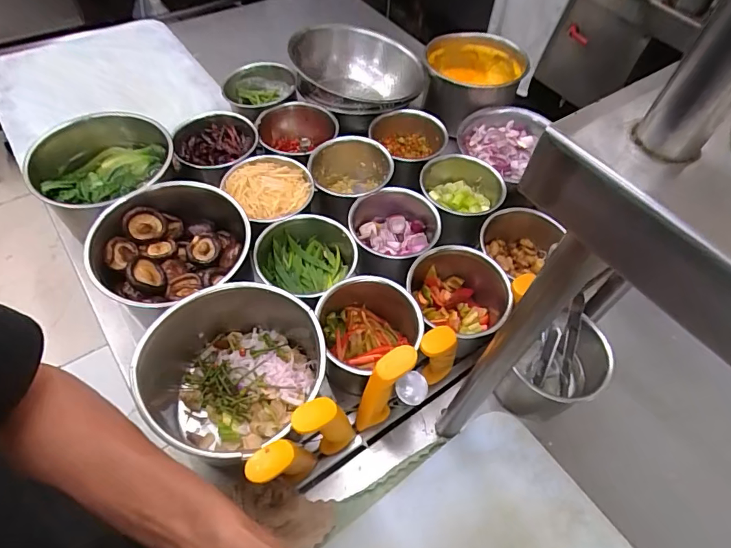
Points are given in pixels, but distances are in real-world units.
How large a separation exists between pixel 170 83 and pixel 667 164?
884 mm

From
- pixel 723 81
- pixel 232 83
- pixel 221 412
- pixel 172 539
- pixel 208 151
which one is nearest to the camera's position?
pixel 723 81

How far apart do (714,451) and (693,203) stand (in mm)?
546

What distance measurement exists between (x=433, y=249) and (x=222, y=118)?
0.402 meters

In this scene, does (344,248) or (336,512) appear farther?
(344,248)

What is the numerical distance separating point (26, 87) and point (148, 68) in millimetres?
212

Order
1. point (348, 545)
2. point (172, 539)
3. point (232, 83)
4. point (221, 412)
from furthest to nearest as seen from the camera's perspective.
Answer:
1. point (232, 83)
2. point (221, 412)
3. point (348, 545)
4. point (172, 539)

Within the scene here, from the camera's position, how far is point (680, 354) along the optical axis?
0.598 metres

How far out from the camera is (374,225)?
24.90 inches

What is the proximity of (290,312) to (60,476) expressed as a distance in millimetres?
284

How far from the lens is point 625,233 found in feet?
0.632

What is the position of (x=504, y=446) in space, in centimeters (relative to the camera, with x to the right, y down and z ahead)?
(15.1, 18.8, 49.2)

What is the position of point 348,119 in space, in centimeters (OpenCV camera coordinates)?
(-2.7, -25.0, 73.2)

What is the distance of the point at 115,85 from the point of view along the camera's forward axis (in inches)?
33.44

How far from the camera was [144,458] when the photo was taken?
1.103ft

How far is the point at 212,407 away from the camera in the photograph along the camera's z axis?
20.23 inches

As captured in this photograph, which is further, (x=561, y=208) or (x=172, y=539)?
(x=172, y=539)

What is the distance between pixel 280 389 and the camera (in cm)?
51.0

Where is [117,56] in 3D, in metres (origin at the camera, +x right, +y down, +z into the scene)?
(-0.484, -0.426, 0.883)

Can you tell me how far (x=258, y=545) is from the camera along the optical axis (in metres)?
0.304

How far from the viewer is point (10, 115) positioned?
758 millimetres

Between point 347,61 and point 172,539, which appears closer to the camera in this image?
point 172,539

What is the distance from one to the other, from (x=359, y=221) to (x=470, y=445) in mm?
329
